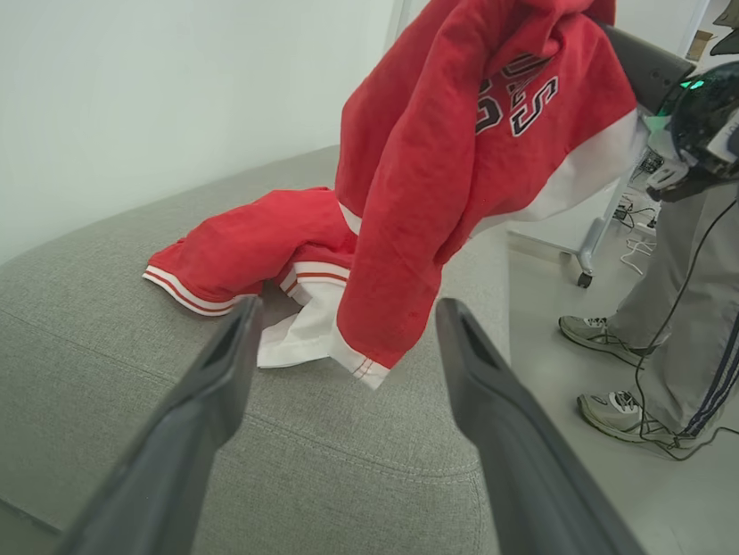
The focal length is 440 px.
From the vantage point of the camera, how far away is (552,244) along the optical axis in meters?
1.831

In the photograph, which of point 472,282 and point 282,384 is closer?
point 282,384

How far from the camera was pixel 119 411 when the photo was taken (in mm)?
341

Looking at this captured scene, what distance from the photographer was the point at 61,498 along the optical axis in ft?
1.264

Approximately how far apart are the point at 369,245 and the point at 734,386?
913 mm

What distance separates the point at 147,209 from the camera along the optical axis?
59.8cm

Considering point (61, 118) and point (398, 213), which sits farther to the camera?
point (61, 118)

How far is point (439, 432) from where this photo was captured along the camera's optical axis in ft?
1.167

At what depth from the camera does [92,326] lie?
1.201 ft

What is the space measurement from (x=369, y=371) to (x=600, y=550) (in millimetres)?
205

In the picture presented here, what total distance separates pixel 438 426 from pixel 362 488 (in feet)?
0.268

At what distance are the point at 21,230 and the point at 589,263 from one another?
68.52 inches

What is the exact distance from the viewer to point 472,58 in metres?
0.188

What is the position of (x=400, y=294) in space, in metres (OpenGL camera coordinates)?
(0.017, -0.009, -0.236)

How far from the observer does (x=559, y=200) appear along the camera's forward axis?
0.792 ft

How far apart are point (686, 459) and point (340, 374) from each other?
3.116 feet

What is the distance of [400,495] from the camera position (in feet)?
1.061

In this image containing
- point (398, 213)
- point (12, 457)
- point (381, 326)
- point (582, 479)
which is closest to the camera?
point (582, 479)

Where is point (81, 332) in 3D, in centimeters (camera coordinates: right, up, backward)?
(-25.3, -4.8, -36.2)

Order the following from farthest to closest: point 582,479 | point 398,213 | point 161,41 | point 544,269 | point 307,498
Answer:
1. point 544,269
2. point 161,41
3. point 307,498
4. point 398,213
5. point 582,479

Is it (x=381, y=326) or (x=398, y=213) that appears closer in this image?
(x=398, y=213)

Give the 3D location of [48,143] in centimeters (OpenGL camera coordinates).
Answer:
(-37.6, 15.8, -48.5)

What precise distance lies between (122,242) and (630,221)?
3126 millimetres
